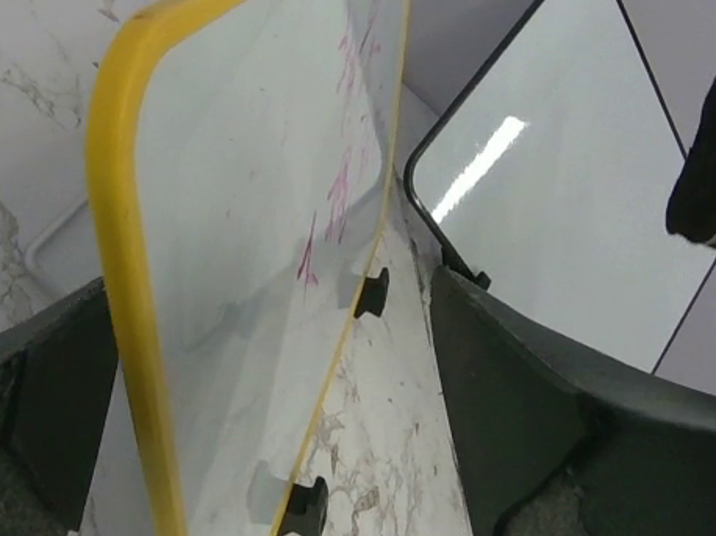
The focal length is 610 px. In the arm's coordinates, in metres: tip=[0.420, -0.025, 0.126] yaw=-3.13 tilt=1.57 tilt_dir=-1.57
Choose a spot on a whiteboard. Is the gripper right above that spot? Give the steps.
Whiteboard: pixel (244, 111)
Where the gripper would land: (253, 299)
Gap right in the picture ≈ -0.035 m
Gap up in the picture ≈ 0.016 m
Picture right, in the arm's axes = (cos(yaw), sin(yaw)) = (cos(-3.13), sin(-3.13)) = (-1.000, -0.012)
Picture up, in the arm's axes = (-sin(yaw), cos(yaw)) = (0.012, -1.000)
Move = gap right × picture right + gap up × picture up = -0.035 × (-1.000, -0.012) + 0.016 × (0.012, -1.000) = (0.035, -0.016) m
Target = tip + move = (0.420, -0.025) + (0.035, -0.016) = (0.455, -0.041) m
Length of the move = √(0.035² + (-0.016)²) = 0.038 m
Lined up (within 0.02 m)? 0.038 ≥ 0.02, so no
